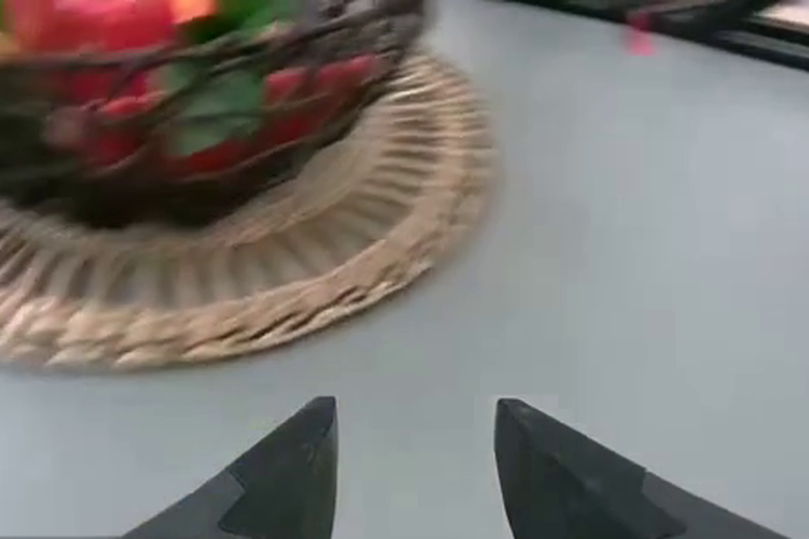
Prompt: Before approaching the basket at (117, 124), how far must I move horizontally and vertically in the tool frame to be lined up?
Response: Left 0.097 m and up 0.053 m.

